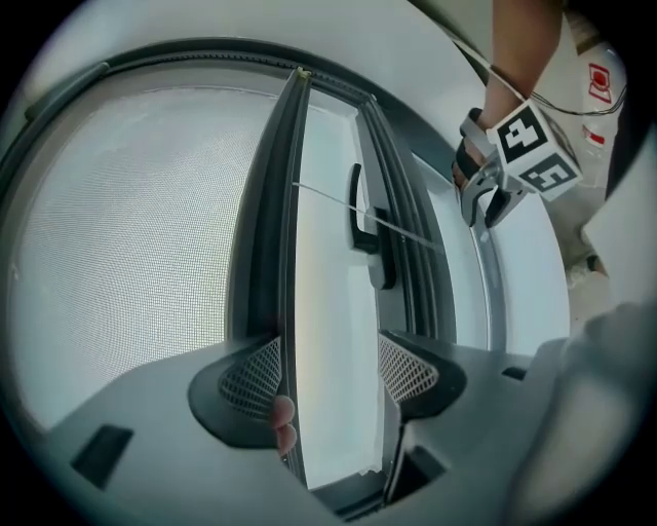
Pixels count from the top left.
### Tell me the distance from the camera to the surface at column 382, row 199. Report lengths in mm.
I'd say 177 mm.

### Is the surface at column 376, row 211 nearer than 90 mm to the camera or not? True or false?
False

### For the surface at column 385, row 233 and the surface at column 411, row 253, which is farther from the camera?
Probably the surface at column 385, row 233.

### Along the viewing direction, how far away is the surface at column 391, row 179? Report lengths in mm.
171 mm, roughly.

### Under 100 mm from the camera, the surface at column 307, row 299? True or false?
False

